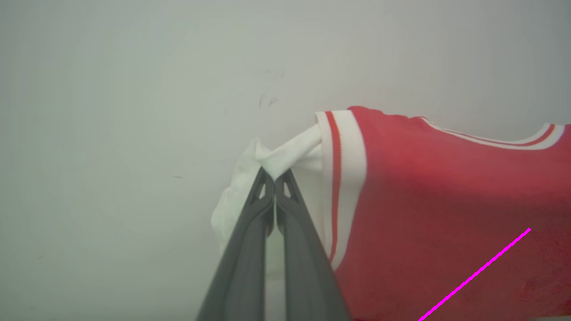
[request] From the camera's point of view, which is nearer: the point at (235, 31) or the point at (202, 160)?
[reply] Checking the point at (235, 31) against the point at (202, 160), the one with less depth is the point at (235, 31).
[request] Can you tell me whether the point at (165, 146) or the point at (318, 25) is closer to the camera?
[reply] Of the point at (318, 25) and the point at (165, 146), the one nearer the lens is the point at (318, 25).
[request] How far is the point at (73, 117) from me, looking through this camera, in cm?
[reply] In this image, the depth of the point at (73, 117) is roughly 25.6 centimetres.
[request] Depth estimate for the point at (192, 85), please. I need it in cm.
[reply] The depth of the point at (192, 85) is 24.9 centimetres.
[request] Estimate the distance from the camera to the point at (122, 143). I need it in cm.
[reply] Measured from the camera, the point at (122, 143) is 26.7 centimetres away.
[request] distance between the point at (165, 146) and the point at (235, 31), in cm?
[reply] The 3D distance between the point at (165, 146) and the point at (235, 31) comes to 16.1 centimetres.
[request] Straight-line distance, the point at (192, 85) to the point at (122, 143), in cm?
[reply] The Euclidean distance from the point at (192, 85) to the point at (122, 143) measures 11.8 centimetres.
